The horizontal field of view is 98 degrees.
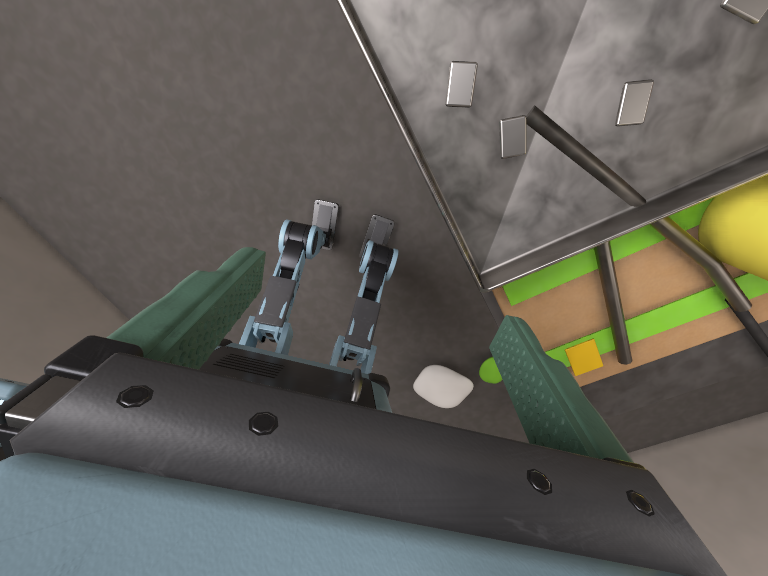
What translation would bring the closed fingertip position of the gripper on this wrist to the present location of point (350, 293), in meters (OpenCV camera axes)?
(-0.150, 0.018, 1.326)

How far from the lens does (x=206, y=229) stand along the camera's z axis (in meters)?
1.363

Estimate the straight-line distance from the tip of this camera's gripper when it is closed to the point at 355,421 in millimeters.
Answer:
94

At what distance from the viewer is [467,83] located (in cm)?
46.1

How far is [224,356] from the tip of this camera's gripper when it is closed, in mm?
447

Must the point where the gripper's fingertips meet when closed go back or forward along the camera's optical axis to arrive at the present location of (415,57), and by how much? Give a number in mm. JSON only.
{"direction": "forward", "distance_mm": 305}

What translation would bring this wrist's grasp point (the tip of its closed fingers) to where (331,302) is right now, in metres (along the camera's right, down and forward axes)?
(-0.239, 0.059, 1.350)

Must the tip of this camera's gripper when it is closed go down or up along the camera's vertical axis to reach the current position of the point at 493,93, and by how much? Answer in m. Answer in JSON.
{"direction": "up", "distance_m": 0.283}

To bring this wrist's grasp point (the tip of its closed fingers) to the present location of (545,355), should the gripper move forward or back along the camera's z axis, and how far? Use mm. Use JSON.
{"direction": "back", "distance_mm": 25}

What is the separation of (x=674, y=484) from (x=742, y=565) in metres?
0.347

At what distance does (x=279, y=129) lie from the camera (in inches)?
46.81

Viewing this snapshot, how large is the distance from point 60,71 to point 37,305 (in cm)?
84.9

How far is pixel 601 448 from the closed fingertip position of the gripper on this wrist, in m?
0.094

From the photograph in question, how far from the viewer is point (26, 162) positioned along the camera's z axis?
1.262m

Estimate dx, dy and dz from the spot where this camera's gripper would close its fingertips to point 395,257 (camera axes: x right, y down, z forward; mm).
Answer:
(31, -89, 739)

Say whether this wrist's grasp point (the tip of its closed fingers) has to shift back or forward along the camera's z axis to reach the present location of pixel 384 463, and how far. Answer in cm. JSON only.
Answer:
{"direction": "back", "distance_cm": 9.7}

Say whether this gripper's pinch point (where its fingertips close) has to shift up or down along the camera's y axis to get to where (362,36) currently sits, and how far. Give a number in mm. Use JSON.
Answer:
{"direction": "up", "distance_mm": 339}

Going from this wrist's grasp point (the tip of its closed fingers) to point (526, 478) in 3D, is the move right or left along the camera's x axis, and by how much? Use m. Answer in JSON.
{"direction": "right", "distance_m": 0.026}

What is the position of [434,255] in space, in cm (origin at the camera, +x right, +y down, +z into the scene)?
(21.2, -13.6, 138.9)

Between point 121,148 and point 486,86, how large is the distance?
1.376m
